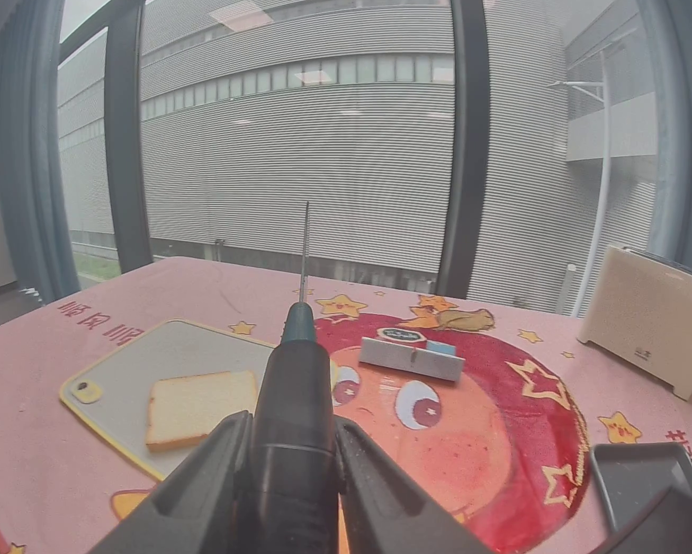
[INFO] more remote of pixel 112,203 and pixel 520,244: Pixel 112,203
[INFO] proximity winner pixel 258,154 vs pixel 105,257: Pixel 258,154
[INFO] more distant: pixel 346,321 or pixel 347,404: Pixel 346,321
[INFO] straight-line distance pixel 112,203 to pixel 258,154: 79 centimeters
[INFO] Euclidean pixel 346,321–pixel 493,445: 24 centimeters
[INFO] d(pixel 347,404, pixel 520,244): 77 centimeters
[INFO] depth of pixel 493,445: 21 centimeters
